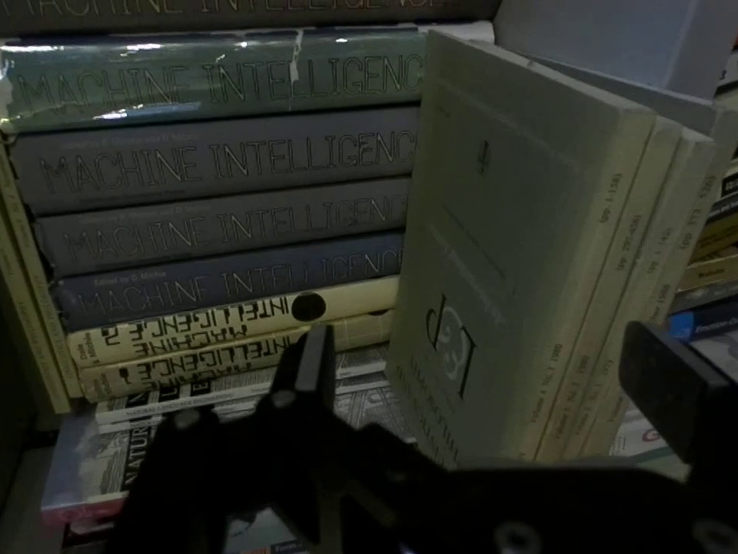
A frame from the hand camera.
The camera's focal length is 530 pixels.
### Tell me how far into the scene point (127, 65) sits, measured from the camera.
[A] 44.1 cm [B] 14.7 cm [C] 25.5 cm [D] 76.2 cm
C

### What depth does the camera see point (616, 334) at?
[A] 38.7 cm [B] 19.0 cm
B

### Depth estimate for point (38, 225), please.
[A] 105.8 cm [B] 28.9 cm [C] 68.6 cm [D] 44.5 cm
B

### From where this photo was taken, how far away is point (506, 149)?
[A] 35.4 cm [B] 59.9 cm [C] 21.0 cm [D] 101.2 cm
C

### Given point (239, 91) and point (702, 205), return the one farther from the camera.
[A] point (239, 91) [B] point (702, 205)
A

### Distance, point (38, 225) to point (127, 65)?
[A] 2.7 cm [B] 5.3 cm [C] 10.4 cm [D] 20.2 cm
C

